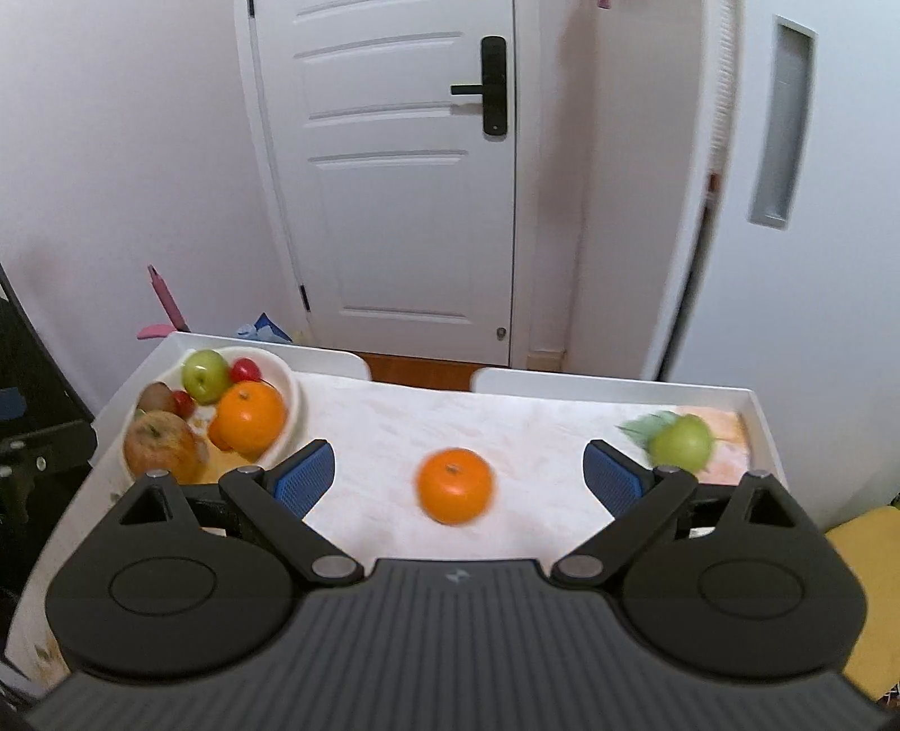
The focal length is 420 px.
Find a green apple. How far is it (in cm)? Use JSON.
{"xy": [204, 377], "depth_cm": 36.1}
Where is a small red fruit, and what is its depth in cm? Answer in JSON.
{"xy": [245, 369], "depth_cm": 38.9}
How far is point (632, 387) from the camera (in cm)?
35.4
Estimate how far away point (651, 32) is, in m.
0.330
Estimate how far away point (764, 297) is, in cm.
34.5
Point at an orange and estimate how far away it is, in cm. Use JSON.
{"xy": [454, 483], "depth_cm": 27.8}
